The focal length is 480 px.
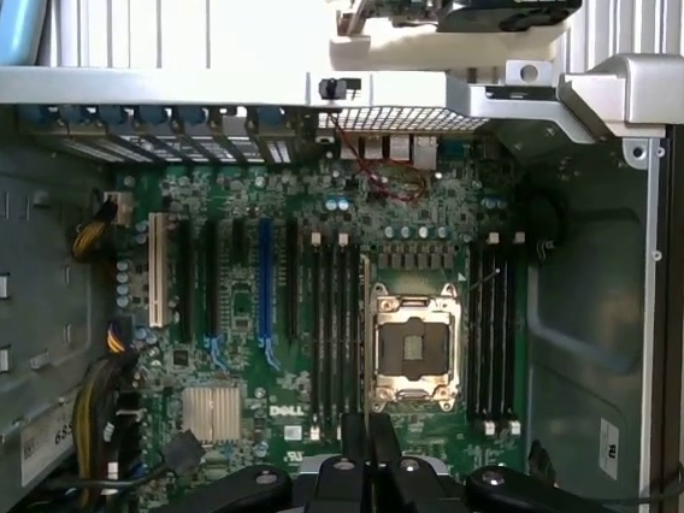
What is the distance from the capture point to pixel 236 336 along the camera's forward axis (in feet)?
1.217

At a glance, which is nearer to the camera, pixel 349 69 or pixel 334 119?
pixel 334 119

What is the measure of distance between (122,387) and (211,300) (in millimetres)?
91

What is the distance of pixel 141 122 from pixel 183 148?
0.077 metres

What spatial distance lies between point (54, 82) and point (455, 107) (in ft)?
0.612

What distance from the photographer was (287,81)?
8.53 inches

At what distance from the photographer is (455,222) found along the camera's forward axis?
37.8cm

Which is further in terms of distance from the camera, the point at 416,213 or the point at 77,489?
the point at 416,213

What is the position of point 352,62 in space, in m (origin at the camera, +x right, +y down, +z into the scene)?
(0.008, -0.157, 0.380)

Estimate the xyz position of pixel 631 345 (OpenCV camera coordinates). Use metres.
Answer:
(0.155, 0.047, 0.255)

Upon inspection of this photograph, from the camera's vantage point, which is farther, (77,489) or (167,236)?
(167,236)

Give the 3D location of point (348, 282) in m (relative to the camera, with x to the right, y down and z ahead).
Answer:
(0.005, 0.020, 0.373)

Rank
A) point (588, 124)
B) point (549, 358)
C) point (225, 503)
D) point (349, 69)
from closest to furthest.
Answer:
point (225, 503) < point (588, 124) < point (549, 358) < point (349, 69)

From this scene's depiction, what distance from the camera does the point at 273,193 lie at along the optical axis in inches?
14.51

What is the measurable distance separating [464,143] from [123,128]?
0.242 meters

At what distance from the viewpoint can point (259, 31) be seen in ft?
1.242

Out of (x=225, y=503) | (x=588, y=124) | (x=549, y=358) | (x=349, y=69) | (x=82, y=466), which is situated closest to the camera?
(x=225, y=503)

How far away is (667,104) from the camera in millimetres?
227

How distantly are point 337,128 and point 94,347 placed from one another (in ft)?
0.776

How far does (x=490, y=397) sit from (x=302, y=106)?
280 millimetres

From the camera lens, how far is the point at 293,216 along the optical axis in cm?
37.0

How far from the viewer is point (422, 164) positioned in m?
0.345

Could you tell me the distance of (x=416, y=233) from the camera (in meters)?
0.375
